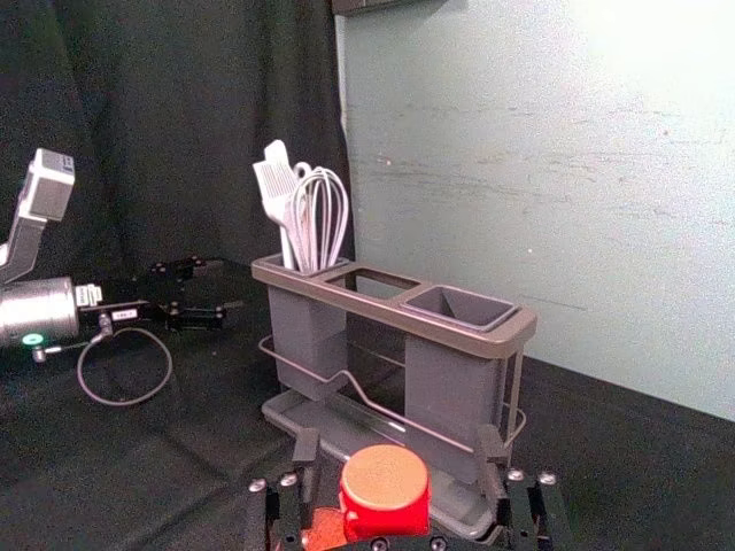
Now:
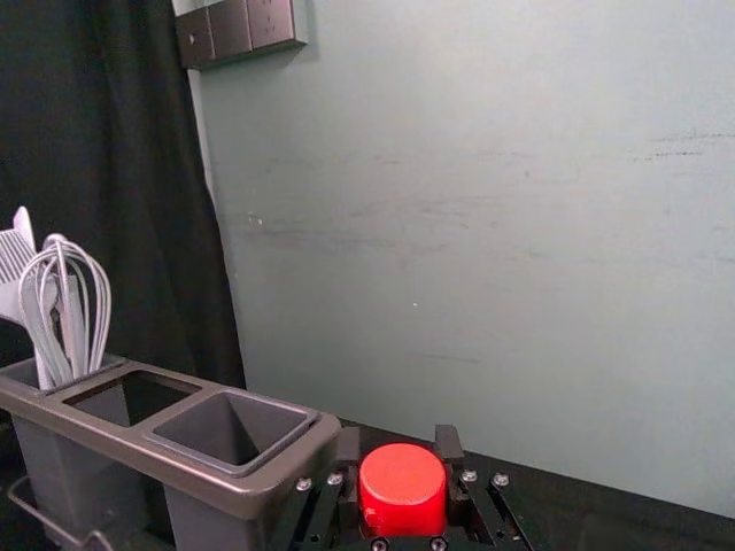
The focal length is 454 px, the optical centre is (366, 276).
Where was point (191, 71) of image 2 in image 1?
[338, 17]
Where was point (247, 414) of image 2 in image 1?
[457, 303]
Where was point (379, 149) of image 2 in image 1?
[515, 101]
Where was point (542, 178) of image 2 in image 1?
[682, 138]
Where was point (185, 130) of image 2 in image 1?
[328, 73]
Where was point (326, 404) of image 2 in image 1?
hidden
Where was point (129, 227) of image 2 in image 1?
hidden
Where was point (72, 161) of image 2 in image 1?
[236, 98]
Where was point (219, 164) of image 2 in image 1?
[355, 107]
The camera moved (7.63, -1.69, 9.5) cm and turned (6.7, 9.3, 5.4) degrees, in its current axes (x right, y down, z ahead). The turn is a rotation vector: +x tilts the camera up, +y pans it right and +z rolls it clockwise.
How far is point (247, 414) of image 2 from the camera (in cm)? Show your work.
In image 1: (457, 303)
Lens distortion: small
Corrected for the turn = (457, 303) rotated by (-6.7, -9.3, -5.4) degrees = (387, 351)
Shift in x = 387 - 247 = 140 px
Pixels from centre = 387 - 366 = 21 px
Depth = (focal length · move right - pixels from centre · move ahead) / shift = (454 · 7.63 - 21 · 9.5) / 140 = (3464.02 - 199.5) / 140 = 3264.52 / 140 = 23.3 cm
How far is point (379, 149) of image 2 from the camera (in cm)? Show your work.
In image 1: (515, 101)
Lens distortion: small
Corrected for the turn = (515, 101) rotated by (-6.7, -9.3, -5.4) degrees = (420, 156)
Shift in x = 420 - 379 = 41 px
Pixels from centre = 420 - 366 = 54 px
Depth = (focal length · move right - pixels from centre · move ahead) / shift = (454 · 7.63 - 54 · 9.5) / 41 = (3464.02 - 513) / 41 = 2951.02 / 41 = 72.0 cm
